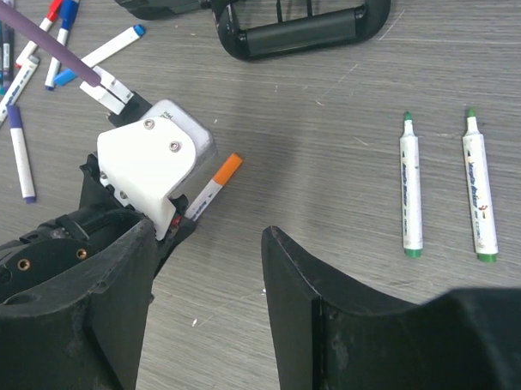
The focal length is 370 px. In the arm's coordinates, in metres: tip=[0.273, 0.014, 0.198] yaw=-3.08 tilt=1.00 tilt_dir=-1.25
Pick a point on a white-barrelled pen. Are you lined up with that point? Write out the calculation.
White-barrelled pen: at (412, 225)
Going straight down, the gripper lands at: (290, 224)
Error right in the picture ≈ 0.094 m
Error up in the picture ≈ 0.000 m
Picture right, in the arm's axes = (cos(yaw), sin(yaw)) = (cos(-3.08), sin(-3.08)) = (-0.998, -0.062)
Picture up, in the arm's axes = (-sin(yaw), cos(yaw)) = (0.062, -0.998)
Move = error right × picture right + error up × picture up = 0.094 × (-0.998, -0.062) + 0.000 × (0.062, -0.998) = (-0.094, -0.006) m
New position = tip + move = (0.273, 0.014) + (-0.094, -0.006) = (0.179, 0.008) m
Distance to move = √((-0.094)² + (-0.006)²) = 0.094 m
Lined up (within 0.02 m)? 0.094 ≥ 0.02, so no
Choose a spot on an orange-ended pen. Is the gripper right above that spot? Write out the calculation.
Orange-ended pen: at (233, 163)
Going straight down, the gripper lands at: (290, 224)
Error right in the picture ≈ -0.049 m
Error up in the picture ≈ 0.055 m
Picture right, in the arm's axes = (cos(yaw), sin(yaw)) = (cos(-3.08), sin(-3.08)) = (-0.998, -0.062)
Picture up, in the arm's axes = (-sin(yaw), cos(yaw)) = (0.062, -0.998)
Move = error right × picture right + error up × picture up = -0.049 × (-0.998, -0.062) + 0.055 × (0.062, -0.998) = (0.052, -0.052) m
New position = tip + move = (0.273, 0.014) + (0.052, -0.052) = (0.325, -0.038) m
Distance to move = √(0.052² + (-0.052)²) = 0.074 m
Lined up (within 0.02 m)? 0.074 ≥ 0.02, so no
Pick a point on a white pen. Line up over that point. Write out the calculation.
White pen: at (27, 69)
Going straight down, the gripper lands at: (290, 224)
Error right in the picture ≈ -0.303 m
Error up in the picture ≈ 0.182 m
Picture right, in the arm's axes = (cos(yaw), sin(yaw)) = (cos(-3.08), sin(-3.08)) = (-0.998, -0.062)
Picture up, in the arm's axes = (-sin(yaw), cos(yaw)) = (0.062, -0.998)
Move = error right × picture right + error up × picture up = -0.303 × (-0.998, -0.062) + 0.182 × (0.062, -0.998) = (0.314, -0.163) m
New position = tip + move = (0.273, 0.014) + (0.314, -0.163) = (0.587, -0.149) m
Distance to move = √(0.314² + (-0.163)²) = 0.354 m
Lined up before the move (within 0.02 m)? 0.354 ≥ 0.02, so no
